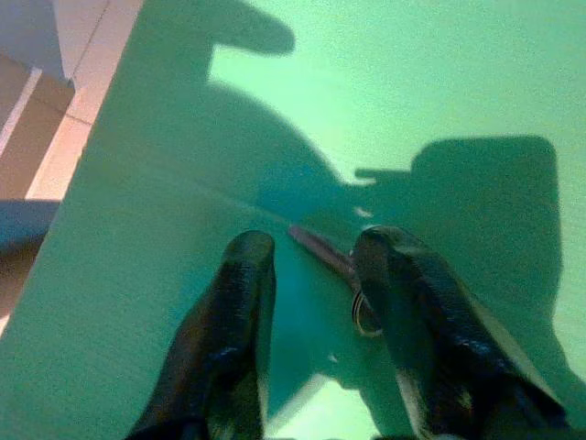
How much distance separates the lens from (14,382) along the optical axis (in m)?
0.13

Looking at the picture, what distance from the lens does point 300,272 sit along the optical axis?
12.6cm

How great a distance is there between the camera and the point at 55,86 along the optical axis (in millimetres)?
828

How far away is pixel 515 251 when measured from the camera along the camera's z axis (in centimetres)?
11.2

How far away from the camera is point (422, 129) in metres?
0.12

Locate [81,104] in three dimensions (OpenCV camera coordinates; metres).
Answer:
(-0.482, -0.261, 0.840)

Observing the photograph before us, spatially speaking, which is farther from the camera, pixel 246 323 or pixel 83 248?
pixel 83 248

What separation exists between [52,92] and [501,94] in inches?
37.73

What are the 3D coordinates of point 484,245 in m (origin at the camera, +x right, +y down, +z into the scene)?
(0.059, 0.008, 0.115)

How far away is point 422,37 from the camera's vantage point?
0.13 meters

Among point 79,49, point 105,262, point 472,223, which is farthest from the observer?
point 79,49

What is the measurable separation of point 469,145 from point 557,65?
1.47 inches

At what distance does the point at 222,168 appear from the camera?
0.454 ft

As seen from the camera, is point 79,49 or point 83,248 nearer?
point 83,248

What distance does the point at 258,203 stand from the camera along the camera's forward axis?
134 mm

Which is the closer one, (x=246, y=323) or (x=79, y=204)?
(x=246, y=323)

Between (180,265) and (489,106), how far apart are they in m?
0.12

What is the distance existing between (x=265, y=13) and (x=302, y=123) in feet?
0.16

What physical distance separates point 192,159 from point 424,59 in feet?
0.30

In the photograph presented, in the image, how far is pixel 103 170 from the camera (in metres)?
0.15

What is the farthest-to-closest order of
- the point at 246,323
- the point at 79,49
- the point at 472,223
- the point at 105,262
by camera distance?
the point at 79,49, the point at 105,262, the point at 472,223, the point at 246,323

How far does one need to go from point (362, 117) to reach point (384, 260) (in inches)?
2.55

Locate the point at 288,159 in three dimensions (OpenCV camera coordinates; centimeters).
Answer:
(-0.2, -2.1, 13.4)
